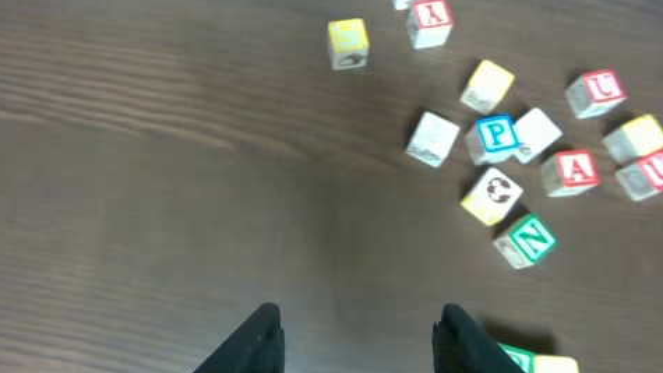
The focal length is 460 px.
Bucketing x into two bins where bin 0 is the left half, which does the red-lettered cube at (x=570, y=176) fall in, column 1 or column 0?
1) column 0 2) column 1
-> 2) column 1
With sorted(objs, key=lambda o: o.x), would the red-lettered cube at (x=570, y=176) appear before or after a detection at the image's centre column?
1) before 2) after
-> 2) after
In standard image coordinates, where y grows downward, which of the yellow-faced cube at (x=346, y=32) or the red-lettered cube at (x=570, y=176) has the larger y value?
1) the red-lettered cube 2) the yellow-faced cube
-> 1) the red-lettered cube
